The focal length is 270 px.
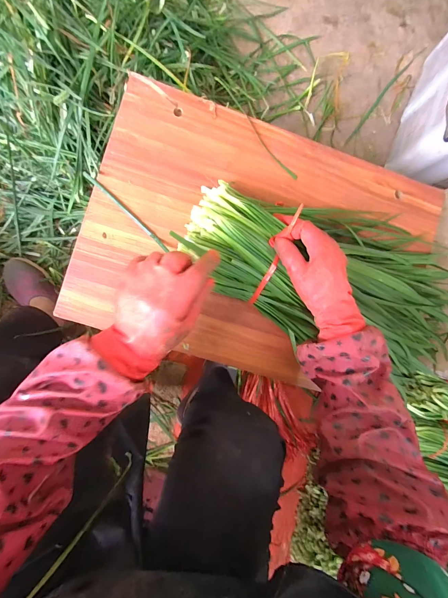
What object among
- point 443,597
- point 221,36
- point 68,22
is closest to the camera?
point 443,597

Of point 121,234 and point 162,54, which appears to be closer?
point 121,234

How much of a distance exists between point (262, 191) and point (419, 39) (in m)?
0.809

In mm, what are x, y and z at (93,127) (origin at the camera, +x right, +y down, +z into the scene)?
(-257, -335, 535)

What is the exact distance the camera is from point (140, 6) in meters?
0.548

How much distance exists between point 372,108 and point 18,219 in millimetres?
950

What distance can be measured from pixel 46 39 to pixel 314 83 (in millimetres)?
615

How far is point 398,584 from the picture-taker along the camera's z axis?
21.0 cm

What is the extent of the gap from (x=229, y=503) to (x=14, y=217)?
0.705m

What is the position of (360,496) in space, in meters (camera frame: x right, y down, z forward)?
(0.138, 0.200, 0.274)

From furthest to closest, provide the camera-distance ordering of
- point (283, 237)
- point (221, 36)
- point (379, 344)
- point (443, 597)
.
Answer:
1. point (221, 36)
2. point (283, 237)
3. point (379, 344)
4. point (443, 597)

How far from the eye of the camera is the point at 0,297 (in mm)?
645

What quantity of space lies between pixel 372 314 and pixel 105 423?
0.377 meters

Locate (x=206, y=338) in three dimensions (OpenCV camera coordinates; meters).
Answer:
(-0.027, 0.061, 0.421)

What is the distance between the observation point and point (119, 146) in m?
0.410

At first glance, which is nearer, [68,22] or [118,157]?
[118,157]

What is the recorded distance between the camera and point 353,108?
0.742 metres

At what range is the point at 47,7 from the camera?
0.471 m

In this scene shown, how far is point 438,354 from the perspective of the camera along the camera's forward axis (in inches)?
19.02

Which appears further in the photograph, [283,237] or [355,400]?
[283,237]

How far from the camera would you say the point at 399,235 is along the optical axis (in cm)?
45.2

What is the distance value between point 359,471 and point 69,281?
0.437 metres

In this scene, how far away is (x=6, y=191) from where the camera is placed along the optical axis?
586 millimetres
